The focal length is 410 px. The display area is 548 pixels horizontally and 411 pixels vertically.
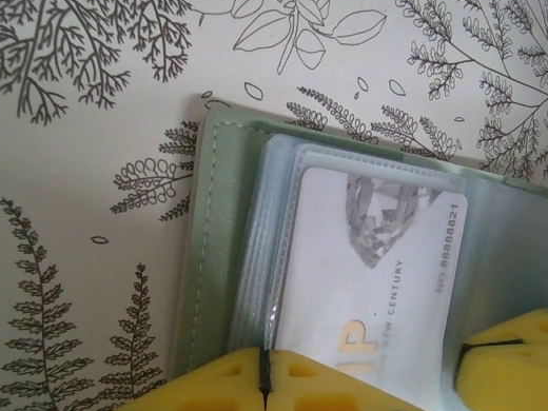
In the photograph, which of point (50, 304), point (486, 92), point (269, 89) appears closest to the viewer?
point (50, 304)

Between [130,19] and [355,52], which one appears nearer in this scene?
[130,19]

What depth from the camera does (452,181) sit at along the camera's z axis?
119 mm

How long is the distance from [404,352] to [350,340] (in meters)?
0.020

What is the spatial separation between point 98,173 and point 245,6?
5.2cm

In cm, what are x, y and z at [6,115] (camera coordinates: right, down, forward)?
(-4.9, -1.7, 7.4)

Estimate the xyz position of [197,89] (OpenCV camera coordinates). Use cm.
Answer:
(-1.7, -2.6, 9.2)

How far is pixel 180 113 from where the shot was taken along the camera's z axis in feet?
0.296

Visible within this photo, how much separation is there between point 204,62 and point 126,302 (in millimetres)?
56

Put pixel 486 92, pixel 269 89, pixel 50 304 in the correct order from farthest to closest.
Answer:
pixel 486 92, pixel 269 89, pixel 50 304

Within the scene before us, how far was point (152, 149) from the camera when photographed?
3.44 inches

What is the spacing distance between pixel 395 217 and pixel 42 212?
82 mm

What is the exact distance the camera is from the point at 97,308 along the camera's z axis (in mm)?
82

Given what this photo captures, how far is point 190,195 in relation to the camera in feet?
0.301

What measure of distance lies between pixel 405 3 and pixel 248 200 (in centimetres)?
7.9

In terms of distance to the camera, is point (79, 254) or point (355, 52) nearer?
point (79, 254)

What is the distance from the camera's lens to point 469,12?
0.456 ft

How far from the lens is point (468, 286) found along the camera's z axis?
131 mm

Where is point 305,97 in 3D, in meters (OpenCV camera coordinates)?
(0.008, -0.028, 0.107)

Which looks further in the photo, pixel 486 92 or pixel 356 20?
pixel 486 92

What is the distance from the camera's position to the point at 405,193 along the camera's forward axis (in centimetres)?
10.9

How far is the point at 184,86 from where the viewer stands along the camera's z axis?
0.091m
